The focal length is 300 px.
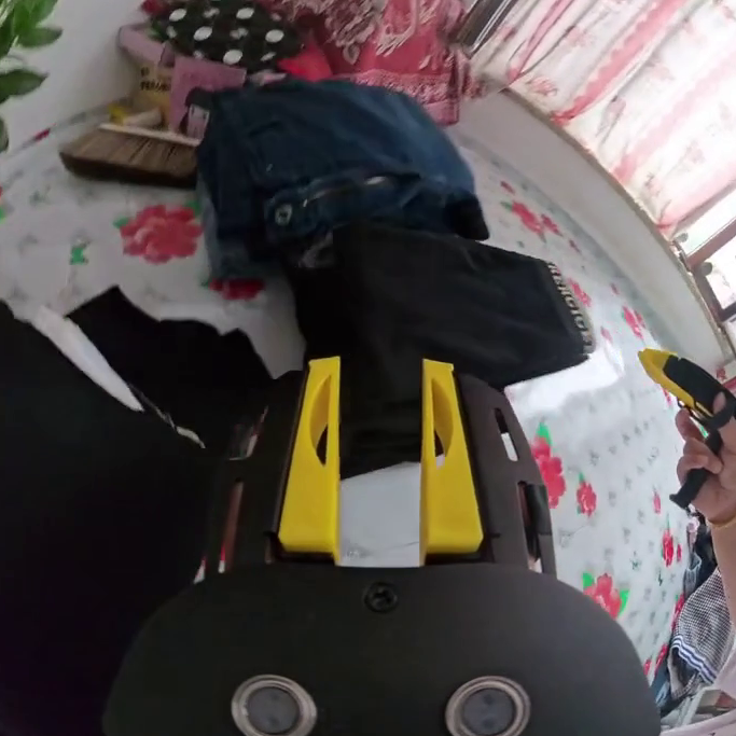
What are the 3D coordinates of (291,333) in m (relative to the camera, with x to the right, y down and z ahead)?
(-0.114, -0.051, 0.439)

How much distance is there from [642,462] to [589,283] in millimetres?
888

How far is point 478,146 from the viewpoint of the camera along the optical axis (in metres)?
1.434

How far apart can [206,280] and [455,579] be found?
47.9 cm

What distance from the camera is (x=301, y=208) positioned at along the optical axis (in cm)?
33.6

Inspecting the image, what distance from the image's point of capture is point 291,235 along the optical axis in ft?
1.151

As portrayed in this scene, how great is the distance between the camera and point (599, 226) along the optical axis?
4.689 feet

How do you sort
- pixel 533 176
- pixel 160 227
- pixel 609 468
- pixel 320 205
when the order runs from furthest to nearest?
pixel 533 176 → pixel 609 468 → pixel 160 227 → pixel 320 205

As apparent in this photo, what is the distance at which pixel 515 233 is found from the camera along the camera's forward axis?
106.2 centimetres

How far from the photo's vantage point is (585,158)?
3.898 ft

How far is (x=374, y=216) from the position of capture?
382mm

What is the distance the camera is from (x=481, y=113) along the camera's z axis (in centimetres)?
130.0

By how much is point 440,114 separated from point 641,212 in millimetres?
1337

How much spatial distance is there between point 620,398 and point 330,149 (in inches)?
45.81

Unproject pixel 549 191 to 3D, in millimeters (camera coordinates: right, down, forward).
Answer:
(1102, -1090, 1461)

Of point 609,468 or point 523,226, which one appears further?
point 523,226

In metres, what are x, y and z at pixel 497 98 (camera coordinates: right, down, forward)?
(0.702, -1.517, 1.187)

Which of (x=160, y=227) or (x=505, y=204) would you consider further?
(x=505, y=204)

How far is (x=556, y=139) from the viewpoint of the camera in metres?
1.200

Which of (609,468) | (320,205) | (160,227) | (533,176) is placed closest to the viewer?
(320,205)

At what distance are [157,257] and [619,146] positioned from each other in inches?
84.75

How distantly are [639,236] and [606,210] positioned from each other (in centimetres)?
28.7

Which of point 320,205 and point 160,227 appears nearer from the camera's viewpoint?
point 320,205
